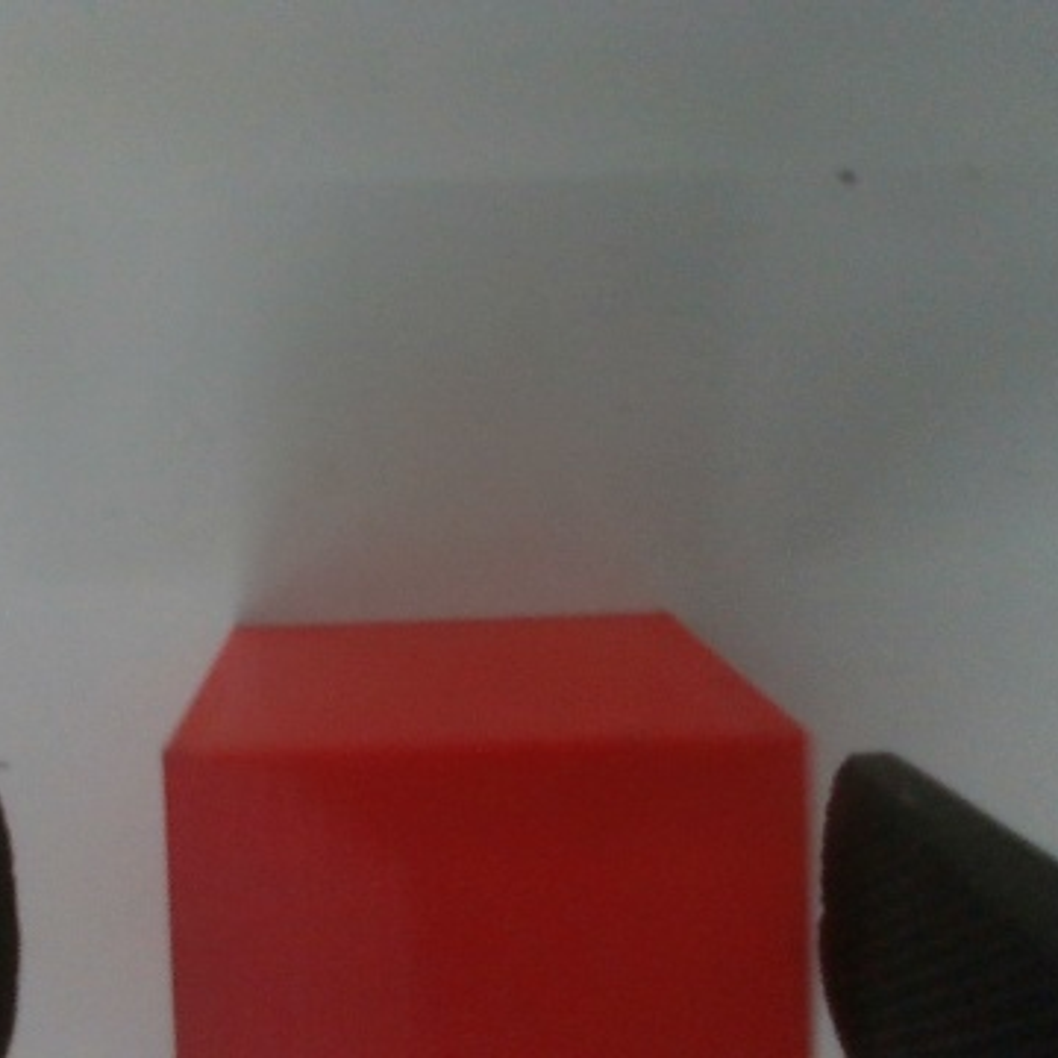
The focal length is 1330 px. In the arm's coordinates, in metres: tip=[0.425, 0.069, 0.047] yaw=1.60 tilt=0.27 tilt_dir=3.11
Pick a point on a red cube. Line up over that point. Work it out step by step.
Red cube: pixel (492, 797)
Spot straight below the gripper: (426, 855)
Offset right in the picture ≈ 0.004 m
Offset up in the picture ≈ 0.010 m
Picture right, in the arm's axes = (cos(yaw), sin(yaw)) = (cos(1.60), sin(1.60)) = (-0.029, 1.000)
Picture up, in the arm's axes = (-sin(yaw), cos(yaw)) = (-1.000, -0.029)
Move = offset right × picture right + offset up × picture up = 0.004 × (-0.029, 1.000) + 0.010 × (-1.000, -0.029) = (-0.010, 0.004) m
New position = tip + move = (0.425, 0.069) + (-0.010, 0.004) = (0.415, 0.073) m
Length of the move = √((-0.010)² + 0.004²) = 0.011 m
Lined up before moving (within 0.02 m)? 0.011 < 0.02, so yes
